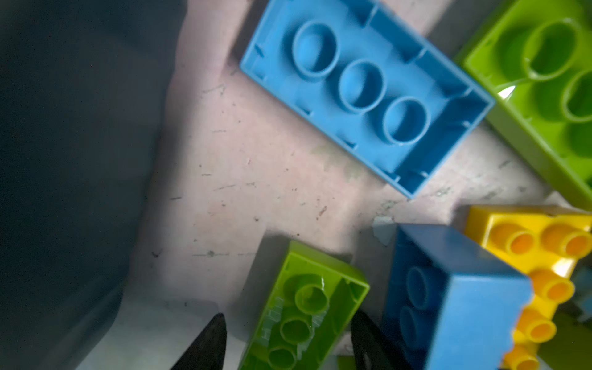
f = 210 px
To pan the camera from the lime green brick at (x=304, y=304) toward the blue brick at (x=448, y=298), which way should it turn, left or right? Answer in JSON. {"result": "right"}
To grab the blue brick at (x=448, y=298) from the side while staying clear of the lime green brick at (x=304, y=304), approach from its left or right side, camera's view? Answer in JSON. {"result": "right"}
Is the claim 'the blue brick at (x=448, y=298) is nearer the camera than the lime green brick at (x=304, y=304)' false? Answer in JSON. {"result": "no"}
